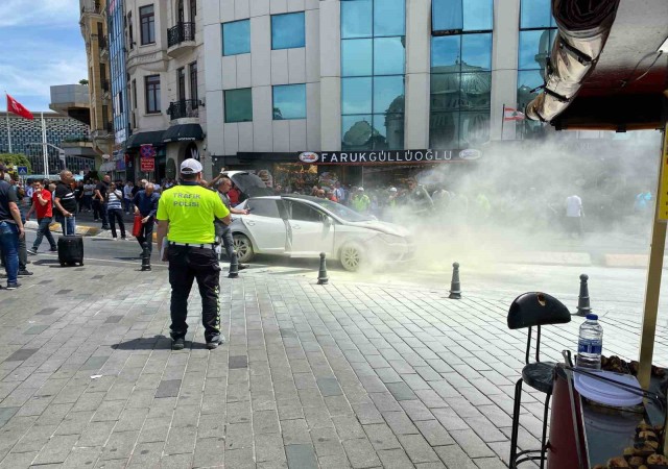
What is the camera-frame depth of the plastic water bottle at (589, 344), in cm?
251.4
